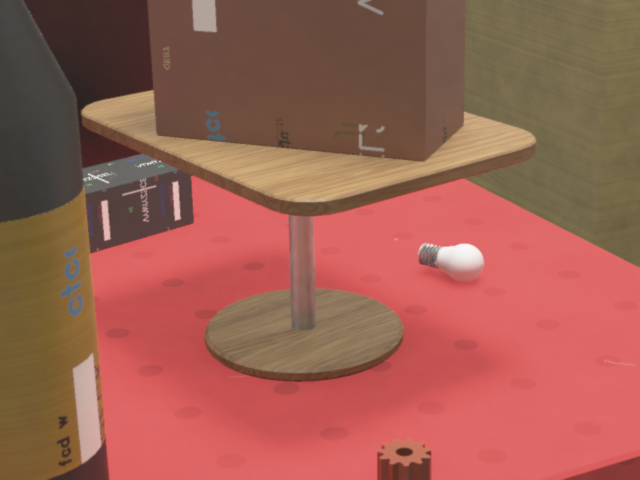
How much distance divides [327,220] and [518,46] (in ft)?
5.777

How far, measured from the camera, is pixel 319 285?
2.739 feet

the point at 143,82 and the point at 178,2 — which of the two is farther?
the point at 143,82

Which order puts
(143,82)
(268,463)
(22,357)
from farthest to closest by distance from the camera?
(143,82)
(268,463)
(22,357)

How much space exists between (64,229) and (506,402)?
0.263 metres

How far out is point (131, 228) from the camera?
2.979 feet

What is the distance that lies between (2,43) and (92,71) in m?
0.475

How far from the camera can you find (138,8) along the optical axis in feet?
3.152

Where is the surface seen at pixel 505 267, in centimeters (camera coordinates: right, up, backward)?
(11.5, -1.7, -85.5)

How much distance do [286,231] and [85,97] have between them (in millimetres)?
181

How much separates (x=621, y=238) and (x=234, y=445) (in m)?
1.984

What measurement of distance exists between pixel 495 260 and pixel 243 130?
246 millimetres

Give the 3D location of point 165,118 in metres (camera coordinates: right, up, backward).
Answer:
(-0.078, 0.061, -0.696)

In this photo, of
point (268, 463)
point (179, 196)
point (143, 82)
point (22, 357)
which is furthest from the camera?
point (143, 82)

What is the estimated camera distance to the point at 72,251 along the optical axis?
53.5 cm

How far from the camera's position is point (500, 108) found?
2.721 m

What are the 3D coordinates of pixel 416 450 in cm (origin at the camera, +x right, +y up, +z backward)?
(4.2, -9.2, -60.5)

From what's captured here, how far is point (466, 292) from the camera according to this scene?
82.0cm

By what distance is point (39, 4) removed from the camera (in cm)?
93.6

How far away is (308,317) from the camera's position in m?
0.753

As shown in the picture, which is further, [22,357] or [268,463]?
[268,463]

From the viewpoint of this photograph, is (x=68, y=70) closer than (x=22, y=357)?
No

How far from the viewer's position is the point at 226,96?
0.678m
